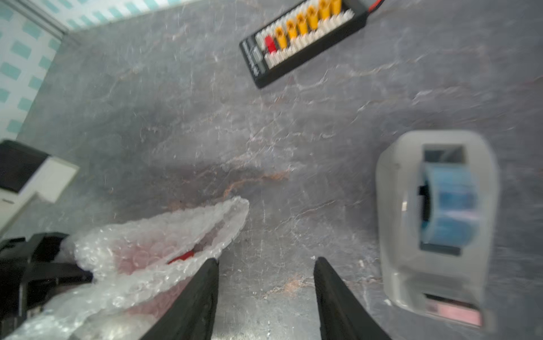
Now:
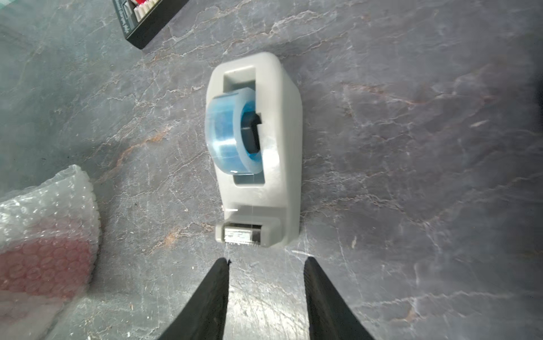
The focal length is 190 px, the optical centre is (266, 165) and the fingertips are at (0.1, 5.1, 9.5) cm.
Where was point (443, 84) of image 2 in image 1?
out of view
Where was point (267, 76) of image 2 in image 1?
[482, 157]
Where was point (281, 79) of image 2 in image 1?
[494, 161]
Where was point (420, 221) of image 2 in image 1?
out of view
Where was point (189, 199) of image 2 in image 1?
[316, 246]
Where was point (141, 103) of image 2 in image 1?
[258, 139]
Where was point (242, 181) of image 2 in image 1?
[432, 249]
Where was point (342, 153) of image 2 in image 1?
[513, 231]
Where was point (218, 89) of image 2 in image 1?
[414, 156]
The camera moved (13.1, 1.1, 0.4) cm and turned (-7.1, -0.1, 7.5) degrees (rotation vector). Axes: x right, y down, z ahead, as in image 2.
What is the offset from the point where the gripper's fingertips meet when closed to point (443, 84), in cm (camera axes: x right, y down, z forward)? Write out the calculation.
In image 1: out of view, so can't triangulate
Depth by eye ≈ 12.3 cm
Right of the camera ≈ 11.5 cm
Down from the camera ≈ -4.9 cm
From the fingertips = (right, down, depth) − fingertips = (11.5, -4.9, 12.3) − (0.1, 5.1, 9.5) = (11.4, -10.0, 2.8) cm
Would closing now pinch that exact spot? no
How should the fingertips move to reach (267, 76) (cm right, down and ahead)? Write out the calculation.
In image 1: (482, 157)
Lens distortion: small
Without the rotation = (482, 157) rotated by (7.1, 0.1, -7.5) degrees = (483, 104)
Parallax in x = 483 − 267 = 216 px
Pixels from centre = 483 − 266 = 217 px
Depth = (focal length × move right − pixels from centre × move ahead) / parallax = (190 × 13.1 − 217 × 0.4) / 216 = (2489 − 86.8) / 216 = 2402.2 / 216 = 11.1 cm
Right of the camera ≈ 0.0 cm
Down from the camera ≈ -4.8 cm
From the fingertips = (right, down, depth) − fingertips = (0.0, -4.8, 11.1) − (0.1, 5.1, 9.5) = (-0.1, -9.9, 1.6) cm
Would closing now pinch that exact spot? no
